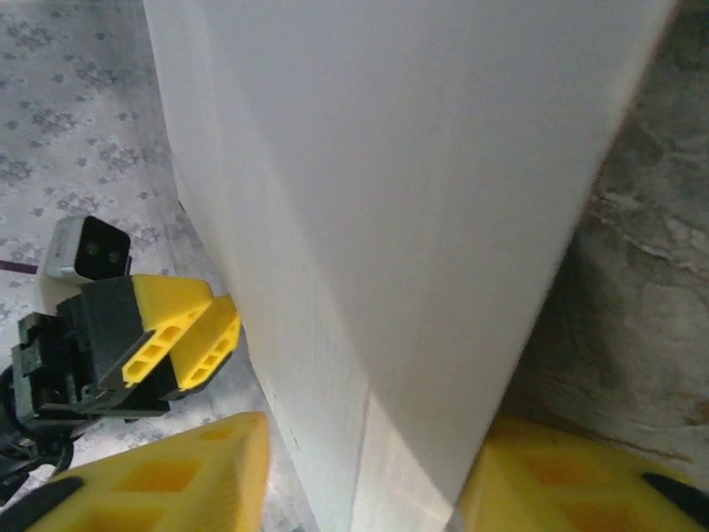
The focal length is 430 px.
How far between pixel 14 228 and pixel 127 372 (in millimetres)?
475

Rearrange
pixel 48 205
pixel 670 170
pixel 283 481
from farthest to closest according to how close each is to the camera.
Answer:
pixel 48 205 → pixel 283 481 → pixel 670 170

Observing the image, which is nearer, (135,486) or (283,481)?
(135,486)

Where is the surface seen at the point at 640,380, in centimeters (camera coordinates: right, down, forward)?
(4.4, 1.8, 6.6)

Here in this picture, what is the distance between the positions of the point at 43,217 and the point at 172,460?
0.637 m

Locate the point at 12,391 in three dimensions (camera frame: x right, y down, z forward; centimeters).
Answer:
(-19.7, 7.2, 24.6)

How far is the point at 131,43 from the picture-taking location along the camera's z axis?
43.4 cm

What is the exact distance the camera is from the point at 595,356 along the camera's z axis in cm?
7.2

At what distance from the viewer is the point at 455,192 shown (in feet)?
0.252

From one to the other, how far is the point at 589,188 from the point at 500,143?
0.048ft

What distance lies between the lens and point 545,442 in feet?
0.240

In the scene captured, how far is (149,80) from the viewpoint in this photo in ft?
1.297

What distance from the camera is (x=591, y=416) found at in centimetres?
7.6

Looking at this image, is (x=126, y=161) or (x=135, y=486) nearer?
(x=135, y=486)

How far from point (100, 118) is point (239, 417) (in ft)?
2.182

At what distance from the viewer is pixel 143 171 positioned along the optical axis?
0.629 metres

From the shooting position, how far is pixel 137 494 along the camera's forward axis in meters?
0.061
